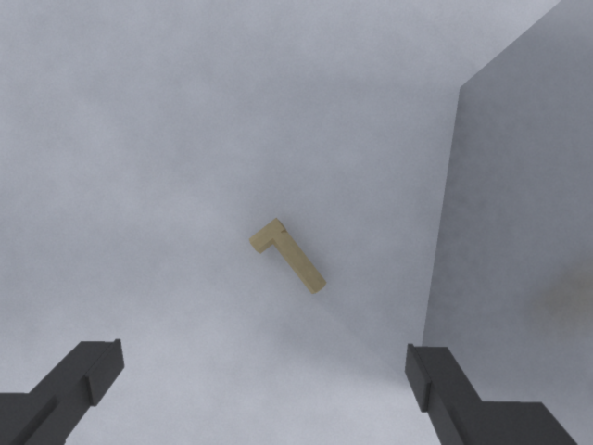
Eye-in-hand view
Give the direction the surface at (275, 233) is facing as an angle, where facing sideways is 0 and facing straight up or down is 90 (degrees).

Around 90°.

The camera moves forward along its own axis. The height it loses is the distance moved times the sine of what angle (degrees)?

Around 87°.

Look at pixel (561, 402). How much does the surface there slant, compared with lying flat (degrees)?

Around 90°.

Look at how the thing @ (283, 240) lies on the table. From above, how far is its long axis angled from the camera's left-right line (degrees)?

Around 52°.

